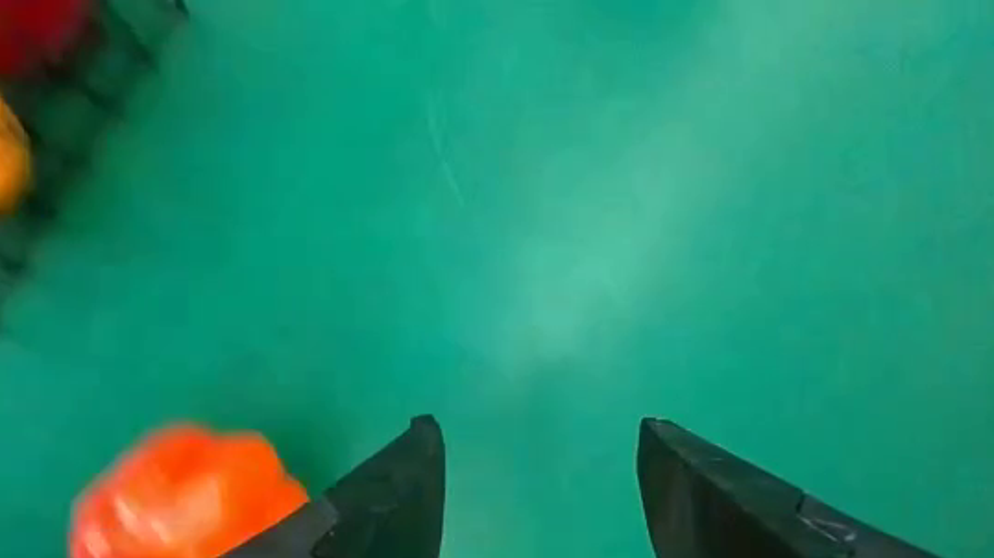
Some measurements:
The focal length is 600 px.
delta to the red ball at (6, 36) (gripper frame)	6.9 in to the left, 3.3 in up and 5.1 in forward.
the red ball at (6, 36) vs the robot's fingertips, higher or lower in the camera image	Higher.
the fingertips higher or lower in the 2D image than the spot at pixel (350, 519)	Higher.
